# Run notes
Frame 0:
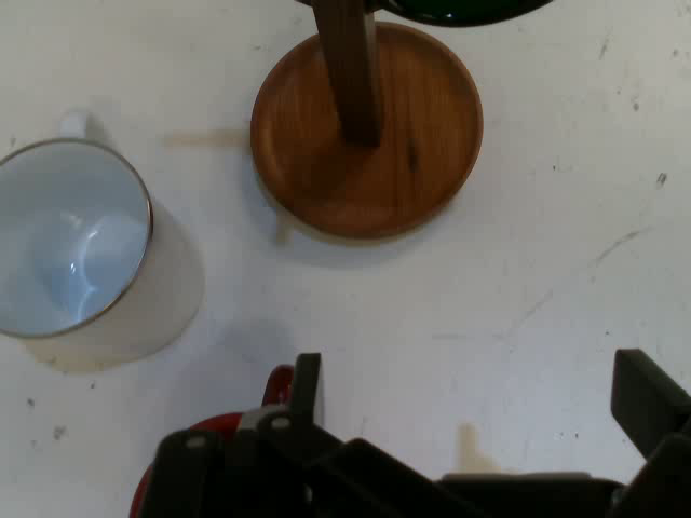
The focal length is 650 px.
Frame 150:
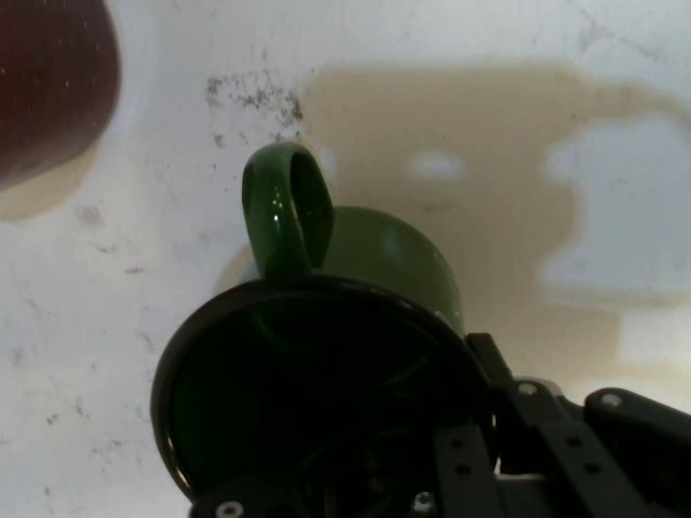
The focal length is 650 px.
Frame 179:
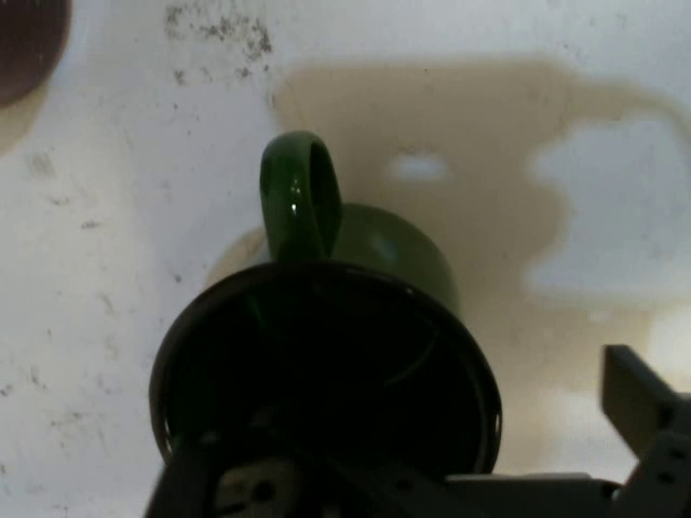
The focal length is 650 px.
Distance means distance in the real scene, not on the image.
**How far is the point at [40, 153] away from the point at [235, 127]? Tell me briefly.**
That's roughly 7.1 cm.

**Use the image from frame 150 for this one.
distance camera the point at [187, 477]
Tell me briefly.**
16.6 cm, roughly.

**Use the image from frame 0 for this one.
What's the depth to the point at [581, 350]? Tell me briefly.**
Maybe 37.6 cm.

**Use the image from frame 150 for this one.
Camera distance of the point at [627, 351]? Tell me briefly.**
24.5 cm.

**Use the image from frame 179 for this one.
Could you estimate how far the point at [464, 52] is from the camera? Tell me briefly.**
I'd estimate 20.4 cm.

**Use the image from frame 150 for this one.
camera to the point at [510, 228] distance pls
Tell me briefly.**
23.4 cm, roughly.

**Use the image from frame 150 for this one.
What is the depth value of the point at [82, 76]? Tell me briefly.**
Around 20.7 cm.

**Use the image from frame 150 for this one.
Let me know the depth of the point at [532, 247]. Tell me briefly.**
I'd say 23.6 cm.

